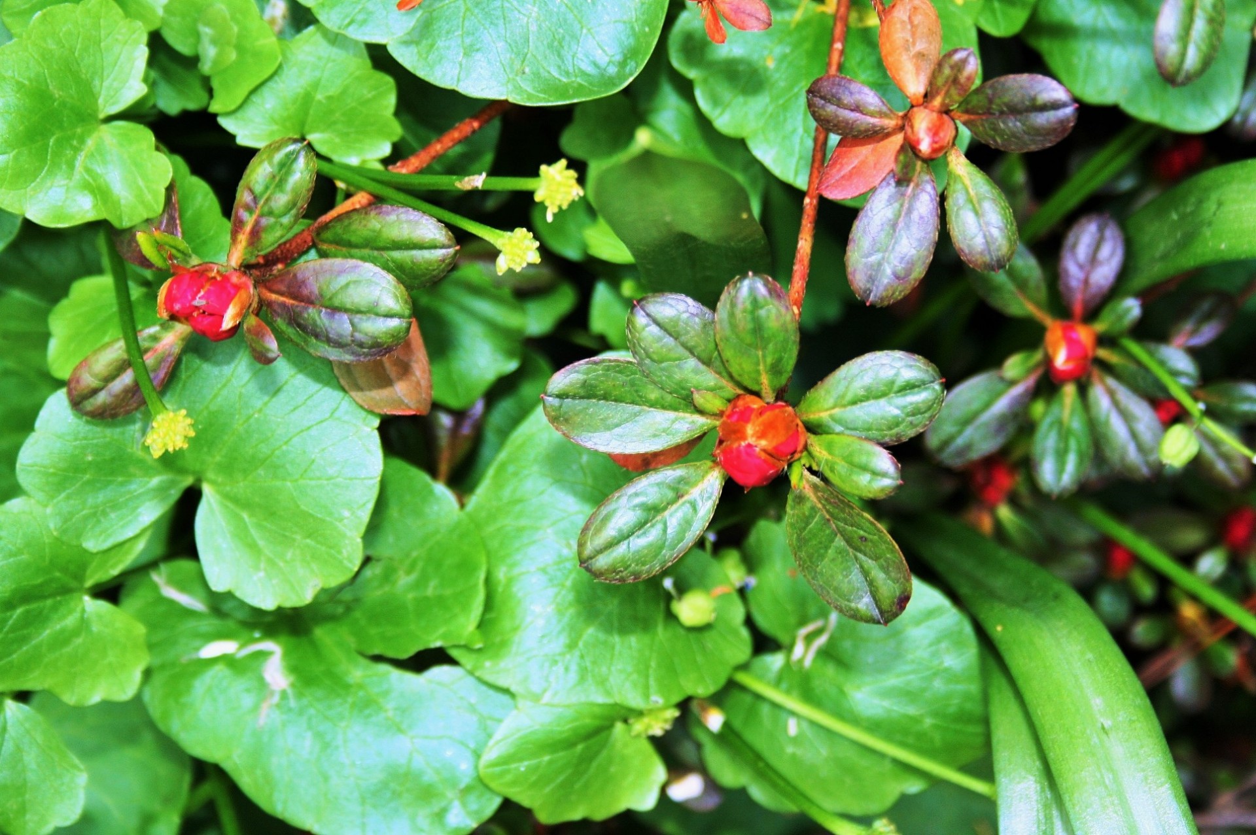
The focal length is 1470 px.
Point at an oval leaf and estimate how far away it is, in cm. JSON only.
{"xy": [618, 408], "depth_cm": 18.5}
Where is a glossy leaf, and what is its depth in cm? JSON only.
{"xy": [573, 762], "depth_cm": 21.8}
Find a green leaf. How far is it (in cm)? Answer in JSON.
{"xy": [229, 473], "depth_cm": 20.8}
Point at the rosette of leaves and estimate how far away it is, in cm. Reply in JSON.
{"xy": [712, 394], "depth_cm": 18.6}
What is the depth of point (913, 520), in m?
0.253
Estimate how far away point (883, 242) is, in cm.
18.9
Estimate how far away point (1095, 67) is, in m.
0.226
